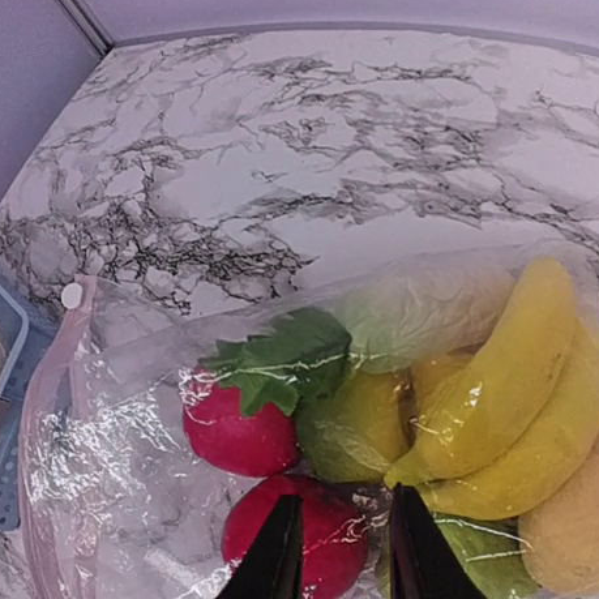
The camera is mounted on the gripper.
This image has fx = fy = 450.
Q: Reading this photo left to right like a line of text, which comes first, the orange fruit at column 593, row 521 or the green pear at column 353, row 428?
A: the green pear
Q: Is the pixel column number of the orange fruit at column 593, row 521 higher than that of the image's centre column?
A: yes
